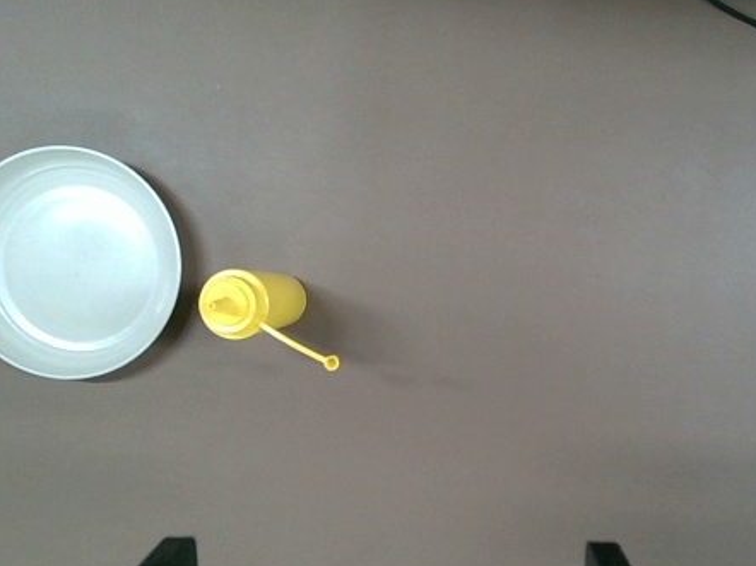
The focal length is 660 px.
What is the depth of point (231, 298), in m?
0.434
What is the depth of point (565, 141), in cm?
58.2
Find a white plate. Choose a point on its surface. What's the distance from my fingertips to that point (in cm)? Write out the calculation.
Where the fingertips would meet: at (396, 556), depth ~ 16.4 cm
White plate: at (65, 253), depth ~ 57.8 cm
Ahead = object depth - fingertip depth = 57.8 - 16.4 = 41.4 cm
Right of the fingertips ~ -31.9 cm
Down from the fingertips ~ -11.4 cm
Total distance = sqrt(ahead**2 + right**2 + down**2) = sqrt(41.4**2 + (-31.9)**2 + (-11.4)**2) = 53.5 cm
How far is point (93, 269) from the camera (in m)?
0.580
